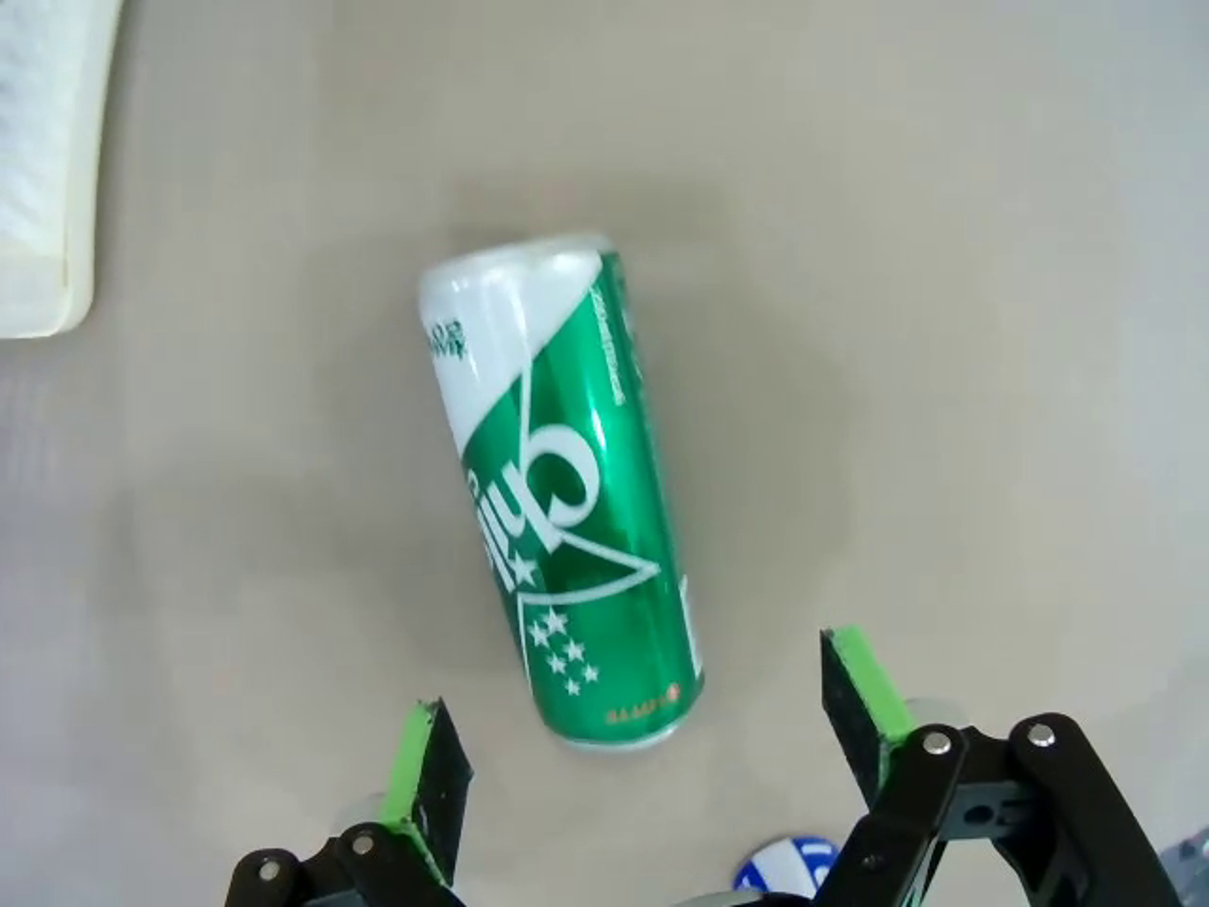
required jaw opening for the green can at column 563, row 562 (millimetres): 46
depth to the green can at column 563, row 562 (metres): 0.163
